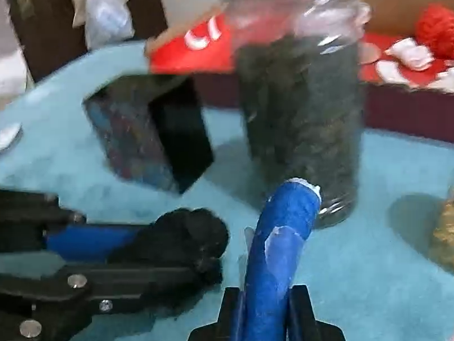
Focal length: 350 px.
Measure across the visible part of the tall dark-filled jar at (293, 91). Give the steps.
Actual span ≈ 5.0 cm
Edges: (240, 100), (359, 80)
Span in pixels = √((359 - 240)² + (100 - 80)²) = 121 px
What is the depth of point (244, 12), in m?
0.11
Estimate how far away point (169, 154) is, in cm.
19.4
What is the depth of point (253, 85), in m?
0.13
